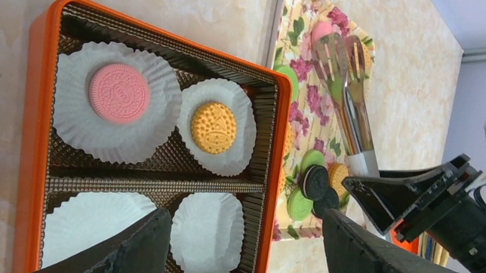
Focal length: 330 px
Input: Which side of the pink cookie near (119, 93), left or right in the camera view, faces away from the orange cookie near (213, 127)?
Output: Left.
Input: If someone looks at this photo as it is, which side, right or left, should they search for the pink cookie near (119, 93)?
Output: Left.
